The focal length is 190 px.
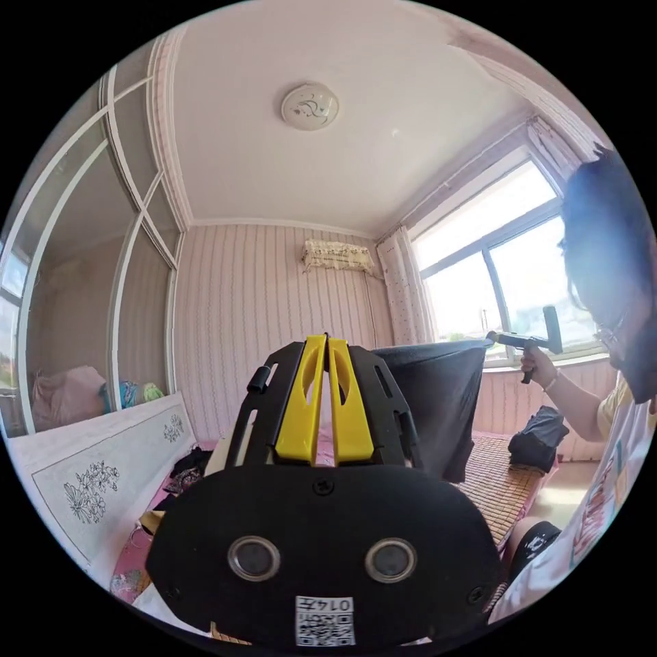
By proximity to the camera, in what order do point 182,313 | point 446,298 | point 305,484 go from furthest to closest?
point 446,298 > point 182,313 > point 305,484

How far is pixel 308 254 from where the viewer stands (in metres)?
2.370

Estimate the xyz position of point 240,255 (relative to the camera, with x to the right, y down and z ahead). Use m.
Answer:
(-1.133, -0.980, 2.143)

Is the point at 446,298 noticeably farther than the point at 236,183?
Yes

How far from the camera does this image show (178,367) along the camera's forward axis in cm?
167.6

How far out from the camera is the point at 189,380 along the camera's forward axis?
1704 mm

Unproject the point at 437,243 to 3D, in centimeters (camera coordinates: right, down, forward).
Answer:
(148.7, -126.5, 227.6)

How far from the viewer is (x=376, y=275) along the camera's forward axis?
2843mm

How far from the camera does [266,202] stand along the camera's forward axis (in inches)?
79.45

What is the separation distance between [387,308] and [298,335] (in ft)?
4.596

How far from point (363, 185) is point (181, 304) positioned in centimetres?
256.7

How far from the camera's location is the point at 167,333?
162.3 cm

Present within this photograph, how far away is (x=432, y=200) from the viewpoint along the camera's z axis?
2010 mm

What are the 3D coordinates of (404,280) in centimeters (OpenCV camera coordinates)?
(102.3, -74.4, 253.1)

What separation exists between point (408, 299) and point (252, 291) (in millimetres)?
2012

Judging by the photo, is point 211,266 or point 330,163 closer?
point 330,163

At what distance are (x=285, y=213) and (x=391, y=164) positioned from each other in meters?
1.487

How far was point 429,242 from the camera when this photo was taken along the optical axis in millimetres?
2405

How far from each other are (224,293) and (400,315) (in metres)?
2.293

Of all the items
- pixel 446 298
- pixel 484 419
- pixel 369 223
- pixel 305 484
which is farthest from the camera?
pixel 369 223

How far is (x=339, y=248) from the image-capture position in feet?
8.380

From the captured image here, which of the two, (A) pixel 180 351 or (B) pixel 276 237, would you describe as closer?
(A) pixel 180 351

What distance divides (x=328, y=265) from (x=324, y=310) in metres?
0.643
